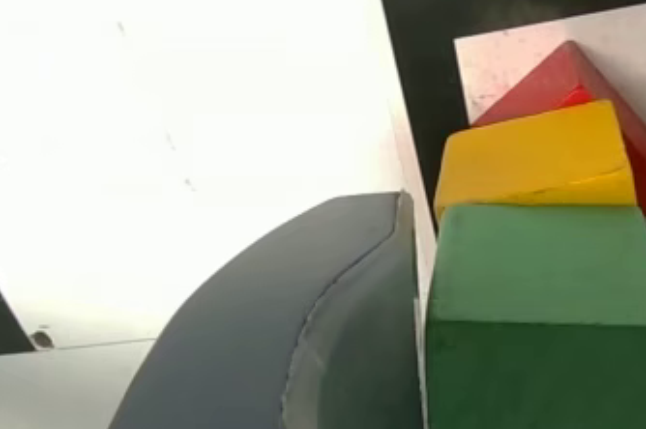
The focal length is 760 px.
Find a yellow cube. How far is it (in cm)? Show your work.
Location: (536, 163)
Edges: (441, 169), (626, 152)
Apparent size = sqrt((626 - 441)^2 + (169 - 152)^2) = 186 px
Real size: about 3.9 cm
Distance from the camera = focal length * real size / apparent size = 760 * 3.9 / 186 = 15.9 cm
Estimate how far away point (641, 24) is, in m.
0.208
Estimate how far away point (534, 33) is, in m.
0.213
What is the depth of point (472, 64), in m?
0.220
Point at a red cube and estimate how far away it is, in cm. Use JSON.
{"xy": [573, 97], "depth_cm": 18.3}
